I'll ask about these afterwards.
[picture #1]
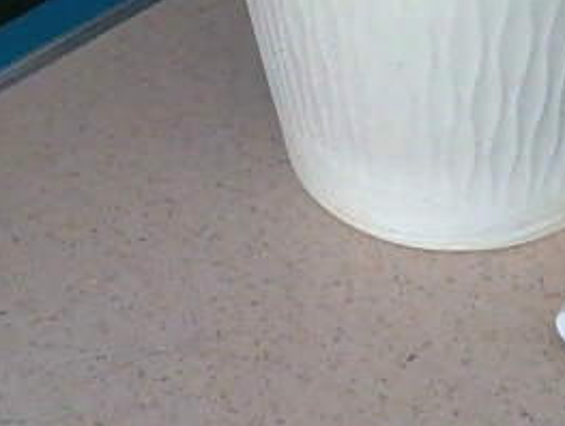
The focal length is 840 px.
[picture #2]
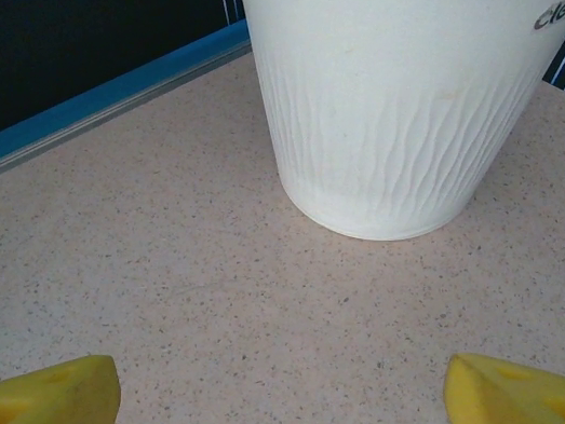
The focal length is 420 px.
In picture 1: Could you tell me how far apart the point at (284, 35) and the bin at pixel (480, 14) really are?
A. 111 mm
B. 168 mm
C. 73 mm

A

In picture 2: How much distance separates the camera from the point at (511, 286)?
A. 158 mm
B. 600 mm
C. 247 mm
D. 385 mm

D

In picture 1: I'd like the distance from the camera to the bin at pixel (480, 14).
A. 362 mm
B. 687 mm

A

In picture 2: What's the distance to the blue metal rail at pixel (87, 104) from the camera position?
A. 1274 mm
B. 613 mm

B

